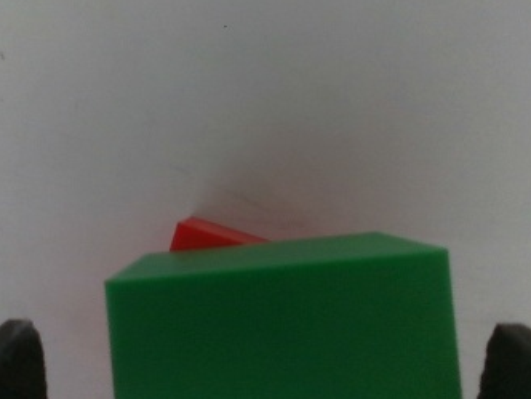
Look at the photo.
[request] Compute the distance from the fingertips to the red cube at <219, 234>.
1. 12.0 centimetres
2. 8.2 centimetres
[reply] 2. 8.2 centimetres
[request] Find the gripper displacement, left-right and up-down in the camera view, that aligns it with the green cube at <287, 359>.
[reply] right 0.3 centimetres / up 0.7 centimetres
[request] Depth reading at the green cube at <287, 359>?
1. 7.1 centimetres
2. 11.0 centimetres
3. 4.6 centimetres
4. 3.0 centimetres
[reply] 2. 11.0 centimetres
